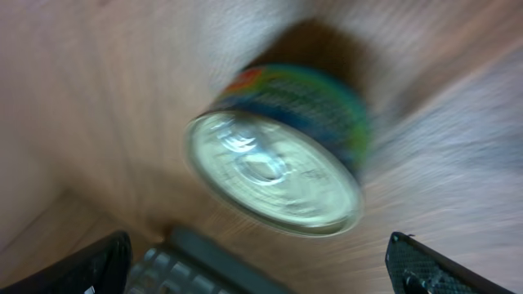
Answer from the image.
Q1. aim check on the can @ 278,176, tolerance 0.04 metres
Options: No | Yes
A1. Yes

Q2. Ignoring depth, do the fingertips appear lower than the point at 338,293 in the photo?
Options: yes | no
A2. no

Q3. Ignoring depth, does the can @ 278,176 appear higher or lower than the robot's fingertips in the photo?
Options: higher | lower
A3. higher

